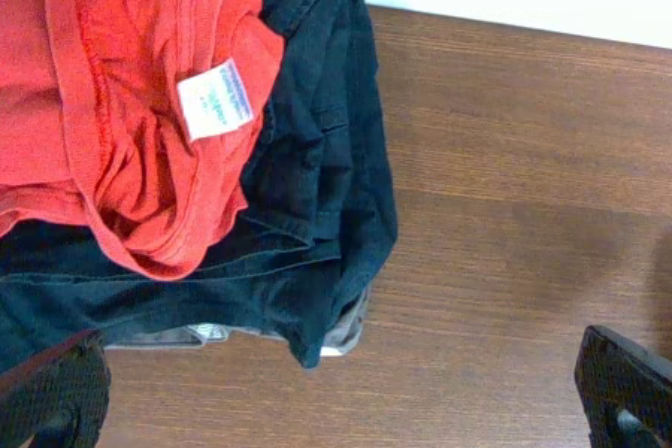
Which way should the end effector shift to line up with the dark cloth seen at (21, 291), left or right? Left.
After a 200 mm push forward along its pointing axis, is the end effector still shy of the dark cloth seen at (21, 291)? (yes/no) No.
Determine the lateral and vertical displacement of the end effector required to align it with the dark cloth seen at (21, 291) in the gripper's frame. 185 mm left, 104 mm down.
